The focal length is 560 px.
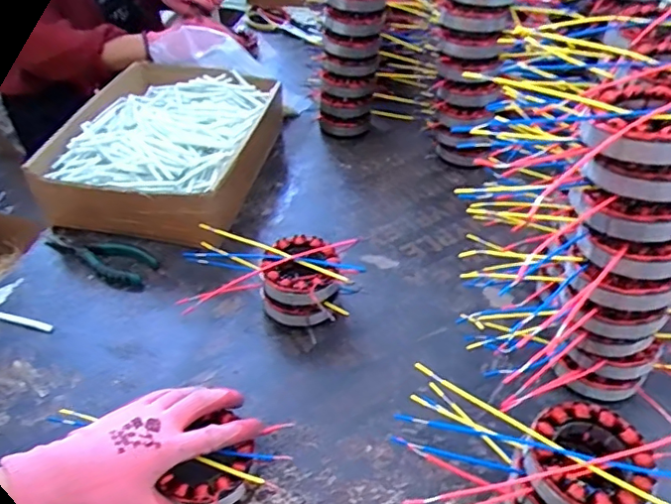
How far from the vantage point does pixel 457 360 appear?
58.6 centimetres

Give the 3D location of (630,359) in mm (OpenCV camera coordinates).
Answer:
(267, 98, 503)

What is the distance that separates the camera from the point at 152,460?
422 millimetres

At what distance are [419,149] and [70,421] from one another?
59.5 cm

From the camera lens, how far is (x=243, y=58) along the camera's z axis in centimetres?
84.6

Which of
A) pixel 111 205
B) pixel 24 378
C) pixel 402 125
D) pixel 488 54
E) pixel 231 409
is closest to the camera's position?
pixel 231 409

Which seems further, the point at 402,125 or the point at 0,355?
the point at 402,125

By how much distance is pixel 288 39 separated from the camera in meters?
1.171

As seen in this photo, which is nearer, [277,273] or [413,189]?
[277,273]

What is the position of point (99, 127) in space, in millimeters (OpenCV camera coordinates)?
(-327, -173, 770)

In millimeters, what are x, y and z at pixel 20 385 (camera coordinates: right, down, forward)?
(-315, 133, 555)

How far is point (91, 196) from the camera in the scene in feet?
2.189

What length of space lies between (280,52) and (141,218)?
634 millimetres

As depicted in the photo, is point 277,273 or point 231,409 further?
point 277,273

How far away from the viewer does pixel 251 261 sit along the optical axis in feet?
1.970

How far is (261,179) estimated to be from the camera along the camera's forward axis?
874mm

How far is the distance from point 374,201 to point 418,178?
99 millimetres

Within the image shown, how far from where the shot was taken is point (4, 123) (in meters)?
1.184

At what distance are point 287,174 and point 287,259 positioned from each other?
0.255m

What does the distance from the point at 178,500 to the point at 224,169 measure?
40.3cm

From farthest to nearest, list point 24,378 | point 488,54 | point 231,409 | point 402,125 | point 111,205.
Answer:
1. point 402,125
2. point 488,54
3. point 111,205
4. point 24,378
5. point 231,409

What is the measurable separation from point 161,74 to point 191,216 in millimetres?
312

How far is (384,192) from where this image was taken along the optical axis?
80.1 cm
